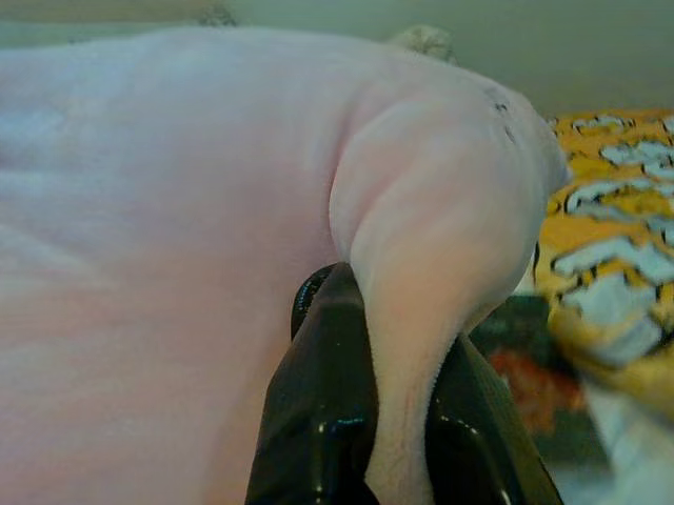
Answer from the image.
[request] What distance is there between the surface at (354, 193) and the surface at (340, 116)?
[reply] 3.0 cm
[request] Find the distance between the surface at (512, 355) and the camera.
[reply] 33.8 cm
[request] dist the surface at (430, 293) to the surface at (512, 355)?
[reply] 31.1 cm
